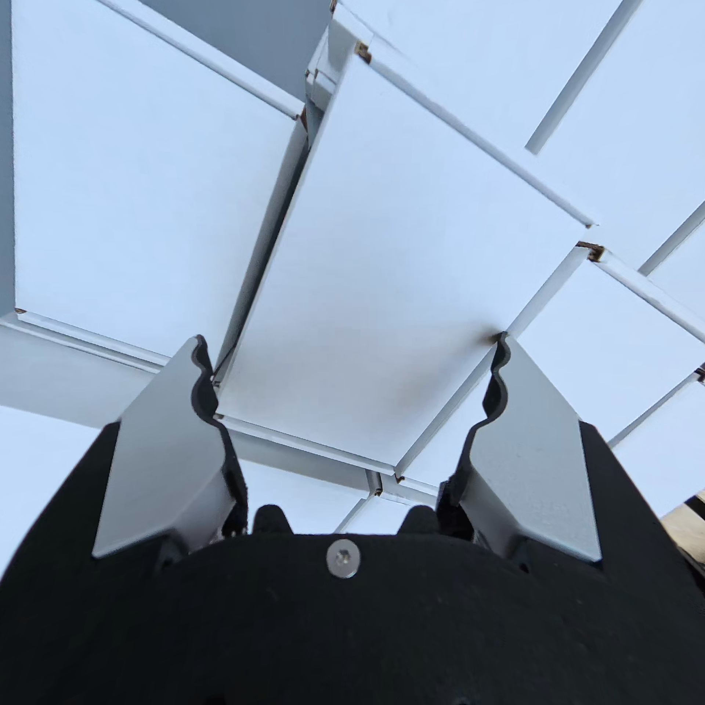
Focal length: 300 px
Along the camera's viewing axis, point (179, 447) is 2.9 inches out.
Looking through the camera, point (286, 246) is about 4.3 inches away.
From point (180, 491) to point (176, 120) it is 6.0 inches.
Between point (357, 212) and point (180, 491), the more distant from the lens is point (357, 212).
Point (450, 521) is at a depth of 3.6 inches.
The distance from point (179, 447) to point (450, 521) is 3.2 inches.
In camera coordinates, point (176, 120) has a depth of 5.1 inches.
